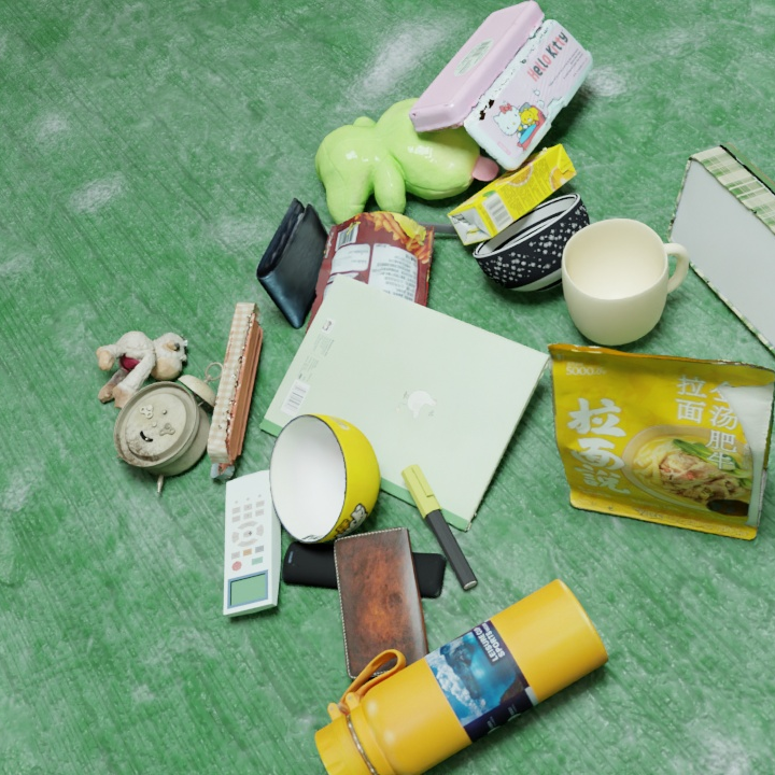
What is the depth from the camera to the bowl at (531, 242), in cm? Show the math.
Opposite edges: (484, 274), (586, 208)
Physical size across the view ≈ 12.2 cm
Size in the image = √((586 - 484)² + (274 - 208)²) = 121 px
Focal length ≈ 990 px
Depth = focal length × physical size / size in the image = 990 × 12.2 / 121 = 99.8 cm
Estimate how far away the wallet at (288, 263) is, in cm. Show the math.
Opposite edges: (315, 210), (275, 305)
Physical size across the view ≈ 11.1 cm
Size in the image = √((315 - 275)² + (305 - 210)²) = 103 px
Depth = focal length × physical size / size in the image = 990 × 11.1 / 103 = 106.7 cm
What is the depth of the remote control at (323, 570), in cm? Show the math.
Opposite edges: (282, 562), (444, 577)
Physical size across the view ≈ 14.7 cm
Size in the image = √((444 - 282)² + (577 - 562)²) = 163 px
Depth = focal length × physical size / size in the image = 990 × 14.7 / 163 = 89.3 cm
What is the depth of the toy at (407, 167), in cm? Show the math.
Opposite edges: (324, 190), (477, 144)
Physical size across the view ≈ 18.0 cm
Size in the image = √((477 - 324)² + (190 - 144)²) = 160 px
Depth = focal length × physical size / size in the image = 990 × 18.0 / 160 = 111.4 cm
